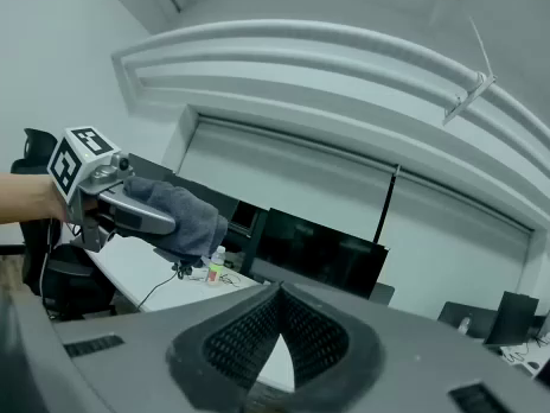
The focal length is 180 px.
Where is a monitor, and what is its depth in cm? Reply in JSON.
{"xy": [344, 261], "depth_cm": 79.5}
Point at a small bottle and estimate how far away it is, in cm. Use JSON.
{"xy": [217, 261], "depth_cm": 78.1}
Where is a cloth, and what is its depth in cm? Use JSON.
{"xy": [198, 234], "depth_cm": 21.0}
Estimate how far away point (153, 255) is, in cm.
78.5
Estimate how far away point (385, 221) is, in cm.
117.5
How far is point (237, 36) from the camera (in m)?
0.77
